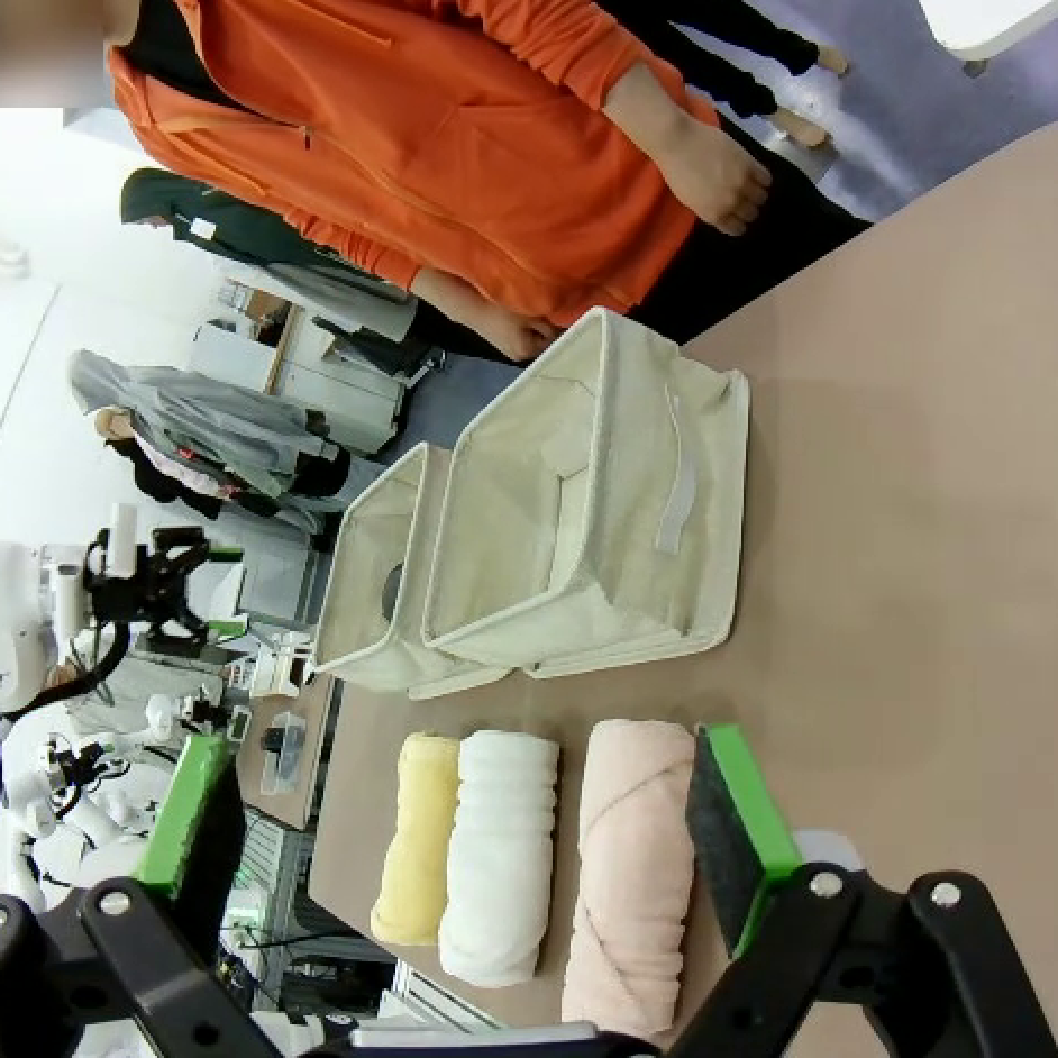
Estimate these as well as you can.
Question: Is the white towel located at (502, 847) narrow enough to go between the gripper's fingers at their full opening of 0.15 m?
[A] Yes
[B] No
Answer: A

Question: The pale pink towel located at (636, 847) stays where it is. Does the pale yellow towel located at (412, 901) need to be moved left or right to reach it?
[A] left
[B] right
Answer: B

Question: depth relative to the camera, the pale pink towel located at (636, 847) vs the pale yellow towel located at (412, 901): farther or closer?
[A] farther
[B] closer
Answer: B

